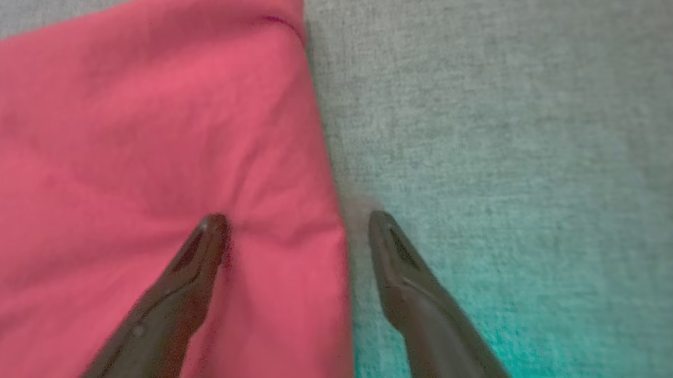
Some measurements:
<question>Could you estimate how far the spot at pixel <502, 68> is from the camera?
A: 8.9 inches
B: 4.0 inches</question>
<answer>B: 4.0 inches</answer>
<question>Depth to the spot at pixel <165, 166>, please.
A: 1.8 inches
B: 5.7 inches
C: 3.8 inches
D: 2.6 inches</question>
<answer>C: 3.8 inches</answer>
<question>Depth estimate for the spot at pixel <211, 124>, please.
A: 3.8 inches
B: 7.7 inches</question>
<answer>A: 3.8 inches</answer>
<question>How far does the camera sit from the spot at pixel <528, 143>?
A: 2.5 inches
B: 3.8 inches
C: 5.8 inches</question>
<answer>B: 3.8 inches</answer>
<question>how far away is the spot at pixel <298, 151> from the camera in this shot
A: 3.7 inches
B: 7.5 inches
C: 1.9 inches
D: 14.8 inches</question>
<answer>A: 3.7 inches</answer>
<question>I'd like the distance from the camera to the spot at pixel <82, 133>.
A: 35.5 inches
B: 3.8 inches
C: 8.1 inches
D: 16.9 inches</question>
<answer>B: 3.8 inches</answer>
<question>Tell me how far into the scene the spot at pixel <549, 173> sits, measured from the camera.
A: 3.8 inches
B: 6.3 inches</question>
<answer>A: 3.8 inches</answer>
